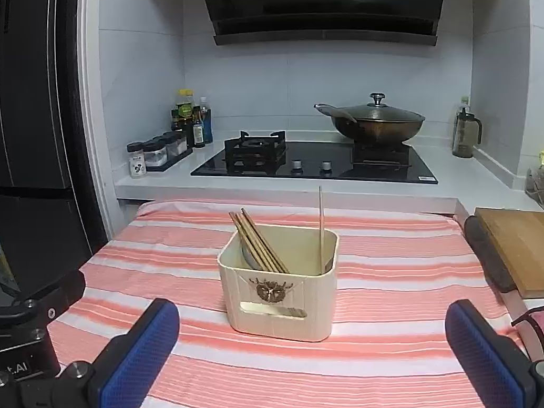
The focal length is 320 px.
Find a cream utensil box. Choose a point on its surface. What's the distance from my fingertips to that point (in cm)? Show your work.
Where the fingertips would meet: at (313, 293), depth ≈ 12.9 cm
Cream utensil box: at (270, 304), depth ≈ 42.3 cm
Ahead = object depth - fingertip depth = 42.3 - 12.9 = 29.4 cm
Right of the fingertips ≈ -5.6 cm
Down from the fingertips ≈ 10.0 cm
Distance = √(ahead² + right² + down²) = √(29.4² + (-5.6)² + 10.0²) = 31.6 cm
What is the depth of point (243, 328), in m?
0.455
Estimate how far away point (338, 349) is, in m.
0.431
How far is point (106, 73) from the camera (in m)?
0.794
